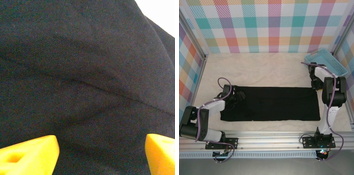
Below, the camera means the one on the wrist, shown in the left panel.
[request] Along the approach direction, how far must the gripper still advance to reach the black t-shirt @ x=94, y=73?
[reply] 0.7 inches
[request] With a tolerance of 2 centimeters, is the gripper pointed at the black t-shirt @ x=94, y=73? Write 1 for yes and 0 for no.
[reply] 0
